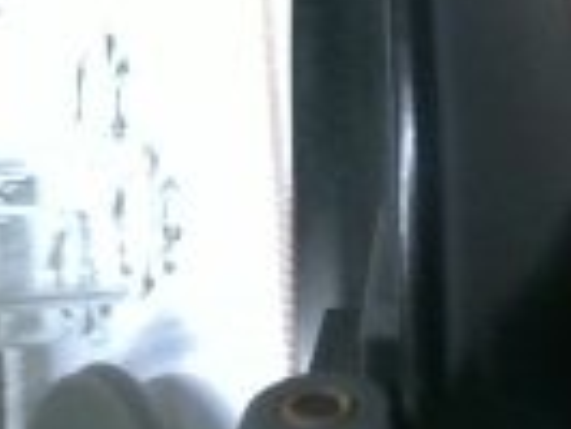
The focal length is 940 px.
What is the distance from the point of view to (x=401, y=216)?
76mm

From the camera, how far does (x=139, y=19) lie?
0.42 meters

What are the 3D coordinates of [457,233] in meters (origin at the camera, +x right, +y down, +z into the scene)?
(0.014, 0.002, 0.075)

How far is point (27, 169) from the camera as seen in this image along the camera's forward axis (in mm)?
430

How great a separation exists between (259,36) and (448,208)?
251mm

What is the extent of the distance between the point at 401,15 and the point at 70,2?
0.47 m

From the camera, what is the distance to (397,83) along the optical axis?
0.253 feet

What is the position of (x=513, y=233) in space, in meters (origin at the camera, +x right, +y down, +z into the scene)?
(0.020, 0.002, 0.080)

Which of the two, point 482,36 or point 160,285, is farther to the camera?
point 160,285

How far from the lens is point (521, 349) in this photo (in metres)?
0.08

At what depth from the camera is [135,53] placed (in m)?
0.43

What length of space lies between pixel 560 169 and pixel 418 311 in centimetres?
2.2

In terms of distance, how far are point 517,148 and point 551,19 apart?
16 mm

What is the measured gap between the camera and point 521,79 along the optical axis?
84 millimetres

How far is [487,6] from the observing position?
0.08 m

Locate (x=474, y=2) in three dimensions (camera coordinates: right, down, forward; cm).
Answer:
(1.7, -1.9, 8.0)

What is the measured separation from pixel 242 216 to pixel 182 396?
8.3 centimetres

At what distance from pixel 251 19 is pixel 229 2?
0.83 inches

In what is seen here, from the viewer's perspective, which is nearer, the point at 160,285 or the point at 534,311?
the point at 534,311

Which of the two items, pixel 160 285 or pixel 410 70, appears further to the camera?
pixel 160 285

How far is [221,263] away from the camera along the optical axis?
0.34m
